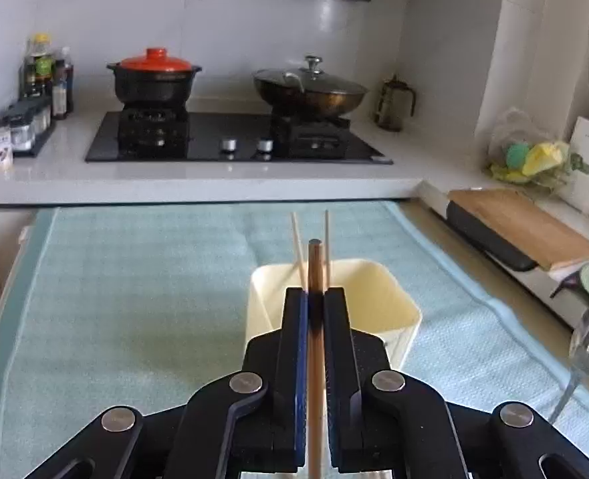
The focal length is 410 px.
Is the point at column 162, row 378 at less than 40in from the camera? yes
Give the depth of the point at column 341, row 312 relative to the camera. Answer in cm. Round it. It's 11cm away.
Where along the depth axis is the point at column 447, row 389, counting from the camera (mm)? About 484mm from the camera.
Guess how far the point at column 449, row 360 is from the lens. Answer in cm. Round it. It's about 54cm away.
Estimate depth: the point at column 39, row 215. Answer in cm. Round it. Approximately 70cm.
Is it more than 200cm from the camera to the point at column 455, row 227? no
